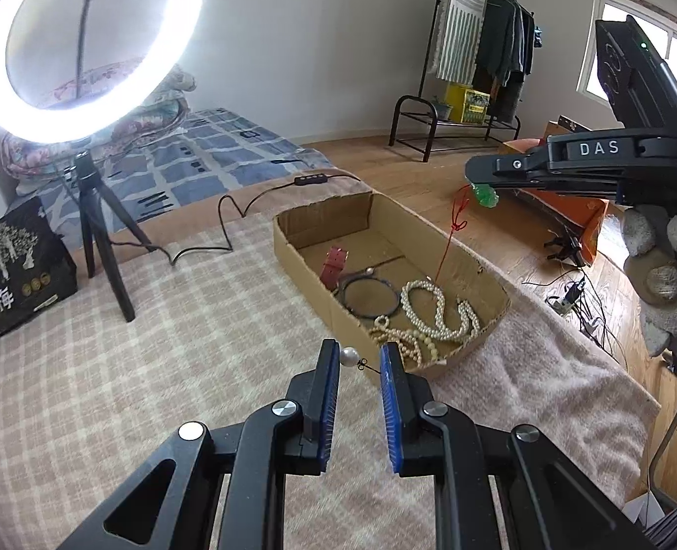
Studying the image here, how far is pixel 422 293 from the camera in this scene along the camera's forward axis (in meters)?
0.368

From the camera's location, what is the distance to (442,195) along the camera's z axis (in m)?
1.403

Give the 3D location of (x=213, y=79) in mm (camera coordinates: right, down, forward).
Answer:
(-646, -978, 1212)

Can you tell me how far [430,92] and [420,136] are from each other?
0.373 meters

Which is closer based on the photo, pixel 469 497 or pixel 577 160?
pixel 469 497

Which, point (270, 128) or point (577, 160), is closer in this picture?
point (577, 160)

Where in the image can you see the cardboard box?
(306, 262)

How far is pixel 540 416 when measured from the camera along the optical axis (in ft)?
0.784

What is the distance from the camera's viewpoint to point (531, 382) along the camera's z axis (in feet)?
0.912

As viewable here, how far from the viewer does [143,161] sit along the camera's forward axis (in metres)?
0.721

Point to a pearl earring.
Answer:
[349,356]

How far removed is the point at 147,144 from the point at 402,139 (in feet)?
5.646

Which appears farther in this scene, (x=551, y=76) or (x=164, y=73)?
(x=551, y=76)

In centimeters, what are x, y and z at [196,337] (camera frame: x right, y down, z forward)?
(-15.3, 6.6, 29.7)

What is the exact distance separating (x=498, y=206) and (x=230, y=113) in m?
1.383

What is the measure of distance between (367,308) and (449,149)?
2083 millimetres

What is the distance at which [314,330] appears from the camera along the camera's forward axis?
0.320 metres

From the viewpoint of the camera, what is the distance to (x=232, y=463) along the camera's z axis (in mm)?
64

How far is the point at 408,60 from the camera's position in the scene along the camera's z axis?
179.8 centimetres
